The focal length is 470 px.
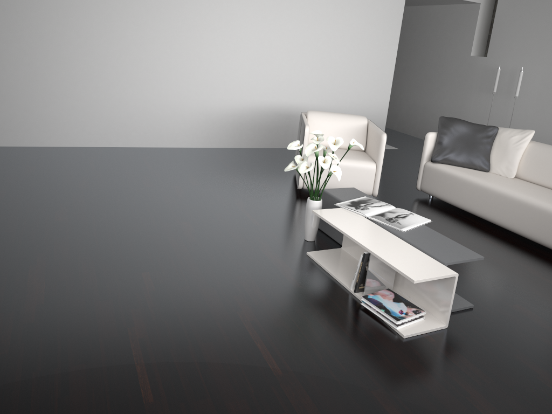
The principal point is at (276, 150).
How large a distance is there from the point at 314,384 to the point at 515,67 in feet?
19.7

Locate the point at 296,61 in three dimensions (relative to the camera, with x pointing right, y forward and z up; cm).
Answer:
(27, 614, 114)

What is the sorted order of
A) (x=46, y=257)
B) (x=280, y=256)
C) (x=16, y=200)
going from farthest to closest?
(x=16, y=200), (x=280, y=256), (x=46, y=257)

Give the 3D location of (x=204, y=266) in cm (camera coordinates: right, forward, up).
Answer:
(-43, 287, -70)

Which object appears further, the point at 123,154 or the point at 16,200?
the point at 123,154

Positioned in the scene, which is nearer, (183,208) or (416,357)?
(416,357)

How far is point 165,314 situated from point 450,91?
6556 millimetres

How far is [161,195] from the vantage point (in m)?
4.02

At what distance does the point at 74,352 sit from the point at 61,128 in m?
3.69

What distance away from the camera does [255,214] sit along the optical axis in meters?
3.81

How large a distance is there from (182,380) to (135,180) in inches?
106

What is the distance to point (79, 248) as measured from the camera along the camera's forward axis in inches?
115

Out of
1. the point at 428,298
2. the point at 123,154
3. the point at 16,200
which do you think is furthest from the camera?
the point at 123,154

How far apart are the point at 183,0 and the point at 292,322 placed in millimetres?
4101

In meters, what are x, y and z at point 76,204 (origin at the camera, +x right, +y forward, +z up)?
(-1.53, 3.63, -0.41)

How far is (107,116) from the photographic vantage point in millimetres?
5348

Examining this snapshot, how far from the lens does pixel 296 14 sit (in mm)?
5983

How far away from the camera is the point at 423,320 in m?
2.50

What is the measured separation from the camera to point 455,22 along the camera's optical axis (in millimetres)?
7605

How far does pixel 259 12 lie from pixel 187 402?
4772 mm

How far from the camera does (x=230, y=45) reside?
5.73m

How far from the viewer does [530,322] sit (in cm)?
263

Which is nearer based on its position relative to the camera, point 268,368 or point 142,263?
point 268,368
